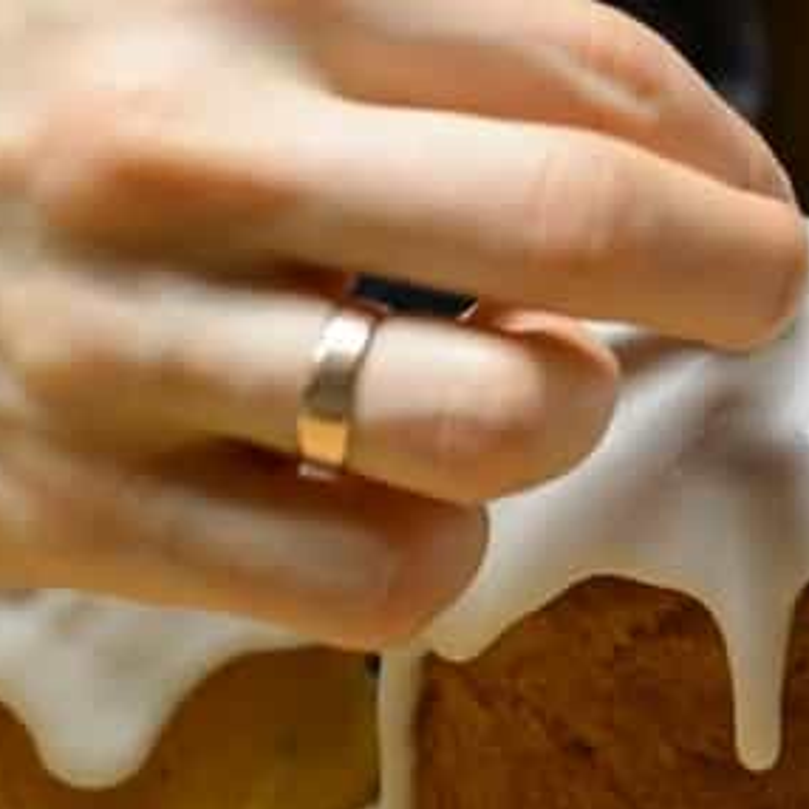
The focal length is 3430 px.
The longest side of the gold ring is approximately 2 cm.
Looking through the camera, the gold ring is about 40 cm away.
